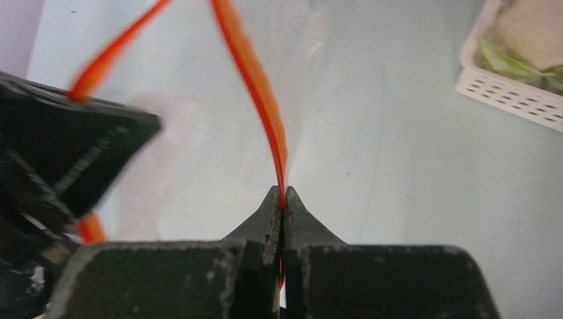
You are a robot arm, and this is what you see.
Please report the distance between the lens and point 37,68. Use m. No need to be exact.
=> approximately 0.54 m
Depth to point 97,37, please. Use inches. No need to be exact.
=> approximately 20 in
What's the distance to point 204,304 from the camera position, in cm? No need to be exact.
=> approximately 3 cm
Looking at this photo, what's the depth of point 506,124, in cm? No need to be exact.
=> approximately 31 cm
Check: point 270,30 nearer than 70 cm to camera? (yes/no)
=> yes
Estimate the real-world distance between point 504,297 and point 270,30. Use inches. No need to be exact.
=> approximately 17 in
